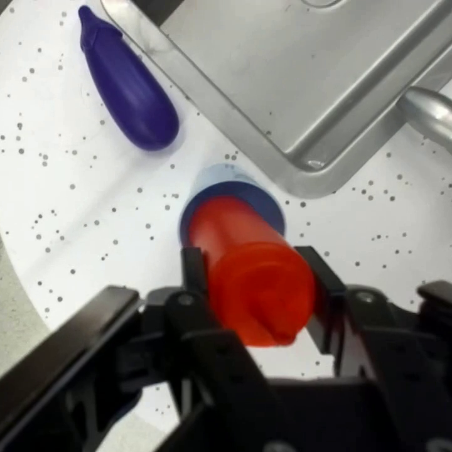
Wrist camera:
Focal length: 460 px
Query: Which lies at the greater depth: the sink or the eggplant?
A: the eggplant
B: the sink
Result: B
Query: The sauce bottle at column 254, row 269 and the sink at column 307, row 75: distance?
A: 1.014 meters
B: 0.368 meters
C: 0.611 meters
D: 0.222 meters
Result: D
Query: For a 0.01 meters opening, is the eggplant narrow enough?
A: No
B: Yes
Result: A
